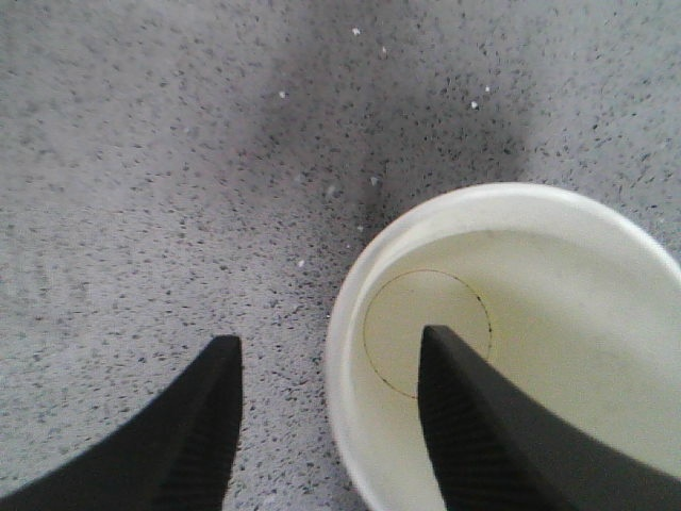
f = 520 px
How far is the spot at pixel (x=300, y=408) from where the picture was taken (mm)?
246 mm.

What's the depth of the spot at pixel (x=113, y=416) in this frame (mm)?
243 mm.

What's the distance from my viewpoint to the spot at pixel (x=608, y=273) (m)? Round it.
0.14 m.

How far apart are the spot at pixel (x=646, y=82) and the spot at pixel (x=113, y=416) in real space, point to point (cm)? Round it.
30 cm.

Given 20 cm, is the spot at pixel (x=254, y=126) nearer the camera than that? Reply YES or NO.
NO.

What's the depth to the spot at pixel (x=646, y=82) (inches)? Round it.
10 in.

